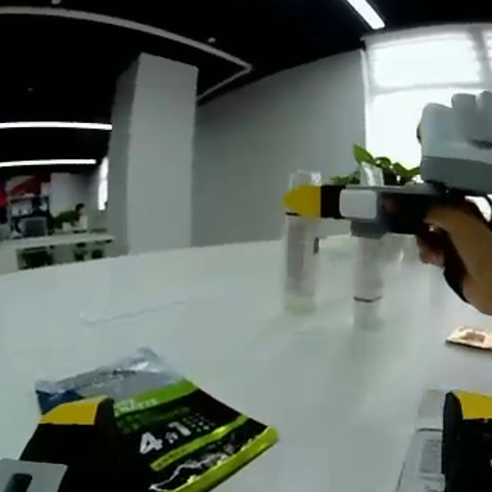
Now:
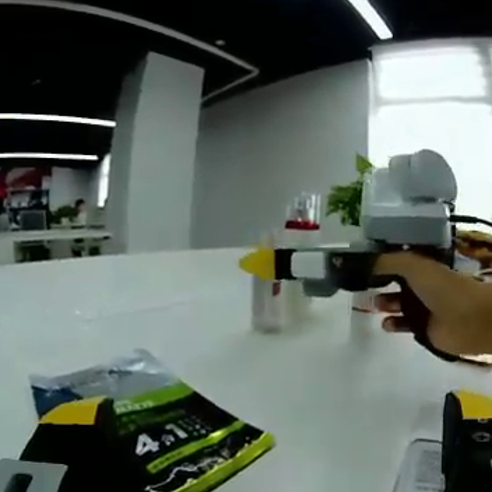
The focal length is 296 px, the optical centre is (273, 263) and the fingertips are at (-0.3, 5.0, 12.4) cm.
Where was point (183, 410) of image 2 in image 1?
[187, 407]
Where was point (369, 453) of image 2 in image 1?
[376, 445]
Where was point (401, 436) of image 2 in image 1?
[407, 425]
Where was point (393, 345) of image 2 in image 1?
[401, 336]
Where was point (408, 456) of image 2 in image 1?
[413, 445]
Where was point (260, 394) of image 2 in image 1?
[265, 391]
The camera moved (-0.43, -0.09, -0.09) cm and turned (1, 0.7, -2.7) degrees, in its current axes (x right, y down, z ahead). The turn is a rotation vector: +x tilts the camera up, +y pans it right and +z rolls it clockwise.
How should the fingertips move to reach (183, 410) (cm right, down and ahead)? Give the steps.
Match in image 1: (187, 407)
Lens distortion: too large to triangulate
Depth ~ 17.3 cm
Right of the camera ~ -5.9 cm
Down from the camera ~ 9.8 cm
Offset = (right, down, depth) - fingertips = (-5.9, 9.8, 17.3) - (-0.3, 5.0, 12.4) = (-5.6, 4.8, 4.9) cm
Between the fingers? no
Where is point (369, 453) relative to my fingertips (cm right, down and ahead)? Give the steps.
Match in image 1: (376, 445)
Lens distortion: too large to triangulate
Depth ~ 14.2 cm
Right of the camera ~ 5.7 cm
Down from the camera ~ 11.3 cm
Offset = (right, down, depth) - fingertips = (5.7, 11.3, 14.2) - (-0.3, 5.0, 12.4) = (6.0, 6.3, 1.8) cm
Between the fingers? no
